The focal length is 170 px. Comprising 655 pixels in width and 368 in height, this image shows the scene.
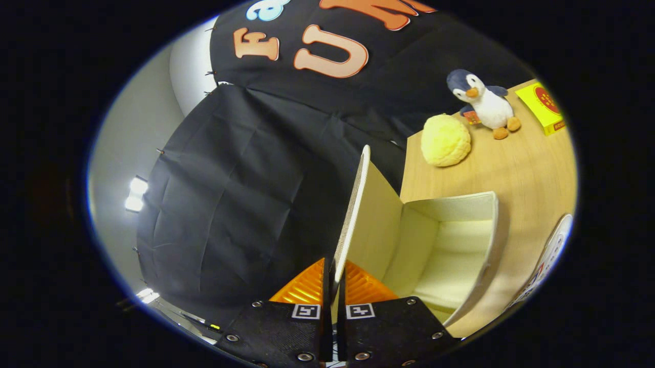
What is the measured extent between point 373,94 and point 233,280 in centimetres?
138.4

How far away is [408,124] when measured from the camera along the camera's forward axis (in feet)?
2.62

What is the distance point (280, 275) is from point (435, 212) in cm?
90.4

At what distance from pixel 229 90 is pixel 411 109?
115.1 centimetres

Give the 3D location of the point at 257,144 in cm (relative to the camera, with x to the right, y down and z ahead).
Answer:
(-43.7, -30.8, 86.7)

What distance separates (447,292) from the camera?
0.793 ft

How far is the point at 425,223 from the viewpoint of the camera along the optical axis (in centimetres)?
32.9

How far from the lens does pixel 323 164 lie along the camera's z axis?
946 millimetres

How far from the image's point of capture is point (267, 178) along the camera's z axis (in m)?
0.87

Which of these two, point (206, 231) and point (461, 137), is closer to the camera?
point (461, 137)

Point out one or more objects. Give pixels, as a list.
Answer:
- wooden table [532,168]

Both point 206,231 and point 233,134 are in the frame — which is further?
point 233,134

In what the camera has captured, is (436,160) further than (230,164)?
No

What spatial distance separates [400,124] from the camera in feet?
2.72

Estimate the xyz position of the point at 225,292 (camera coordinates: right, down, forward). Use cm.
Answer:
(-66.6, 72.1, 68.8)

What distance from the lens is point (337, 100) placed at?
2.623ft

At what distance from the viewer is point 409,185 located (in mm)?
600

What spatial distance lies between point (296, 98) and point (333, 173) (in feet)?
1.90
